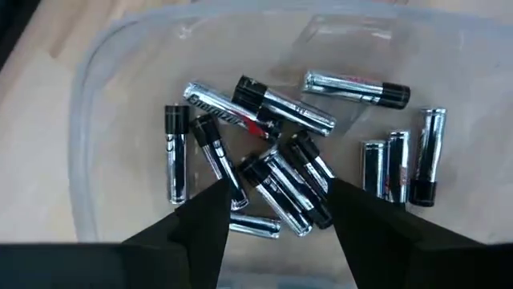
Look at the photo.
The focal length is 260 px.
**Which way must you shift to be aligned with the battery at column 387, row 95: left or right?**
right

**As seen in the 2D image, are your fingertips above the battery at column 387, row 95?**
no

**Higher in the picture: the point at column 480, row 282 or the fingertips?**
the fingertips

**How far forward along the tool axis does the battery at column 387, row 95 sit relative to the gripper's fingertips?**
approx. 0.019 m

